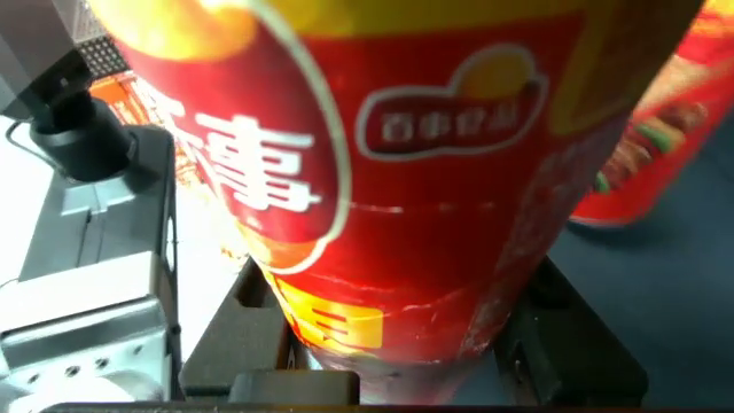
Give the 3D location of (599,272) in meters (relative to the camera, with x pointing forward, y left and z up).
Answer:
(0.225, -0.142, -0.040)

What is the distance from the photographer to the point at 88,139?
0.389 metres

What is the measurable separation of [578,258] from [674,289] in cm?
5.3

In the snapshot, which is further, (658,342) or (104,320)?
(104,320)

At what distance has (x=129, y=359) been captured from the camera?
33.7cm

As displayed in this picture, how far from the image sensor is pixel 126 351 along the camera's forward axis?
0.341 metres

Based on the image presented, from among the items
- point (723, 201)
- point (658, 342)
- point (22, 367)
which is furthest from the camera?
point (22, 367)

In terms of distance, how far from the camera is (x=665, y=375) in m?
0.191

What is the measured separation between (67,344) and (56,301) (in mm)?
42

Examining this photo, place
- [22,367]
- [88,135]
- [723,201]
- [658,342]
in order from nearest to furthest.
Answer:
1. [658,342]
2. [723,201]
3. [22,367]
4. [88,135]

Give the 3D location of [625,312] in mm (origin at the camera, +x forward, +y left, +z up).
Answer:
(210, -148, -60)

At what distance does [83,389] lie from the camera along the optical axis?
12.50 inches

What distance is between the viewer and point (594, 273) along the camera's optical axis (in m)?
0.225

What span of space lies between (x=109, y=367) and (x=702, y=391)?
0.431 m

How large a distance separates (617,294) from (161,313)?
0.376 meters

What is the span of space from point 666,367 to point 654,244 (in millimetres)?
77

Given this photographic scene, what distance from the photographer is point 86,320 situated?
34.4 cm

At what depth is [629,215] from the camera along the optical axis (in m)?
0.206

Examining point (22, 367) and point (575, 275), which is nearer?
point (575, 275)

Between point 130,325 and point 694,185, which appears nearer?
point 694,185

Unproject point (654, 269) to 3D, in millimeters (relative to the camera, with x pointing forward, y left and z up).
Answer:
(224, -175, -38)

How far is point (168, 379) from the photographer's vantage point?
32.3 centimetres

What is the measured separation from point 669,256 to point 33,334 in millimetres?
511
